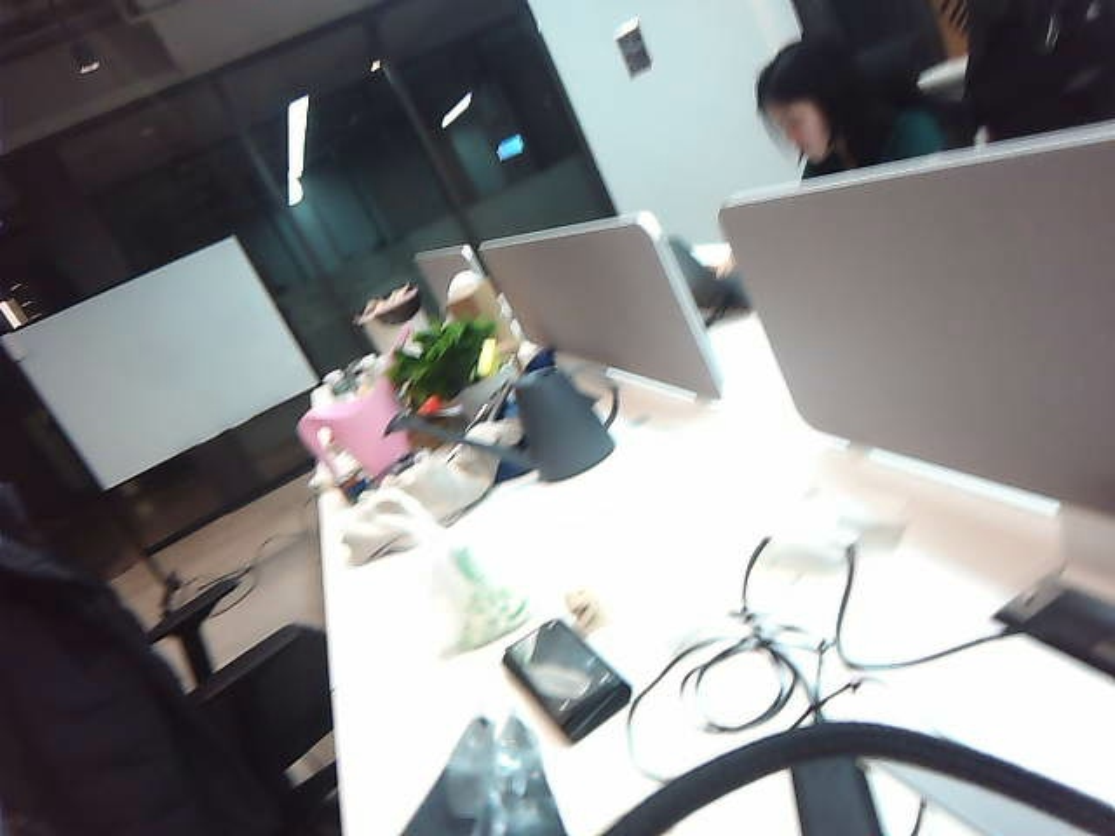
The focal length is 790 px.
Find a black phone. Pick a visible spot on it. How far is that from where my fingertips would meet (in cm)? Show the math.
Where the fingertips would meet: pixel (493, 723), depth ≈ 9.6 cm
Black phone: pixel (575, 687), depth ≈ 76.3 cm
Forward = object depth - fingertip depth = 76.3 - 9.6 = 66.7 cm
Right of the fingertips ≈ 1.7 cm
Down from the fingertips ≈ 22.4 cm
Total distance = sqrt(forward^2 + right^2 + down^2) = sqrt(66.7^2 + 1.7^2 + 22.4^2) = 70.4 cm
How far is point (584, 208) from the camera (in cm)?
503.2
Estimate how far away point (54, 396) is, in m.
3.991
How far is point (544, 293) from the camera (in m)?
1.891
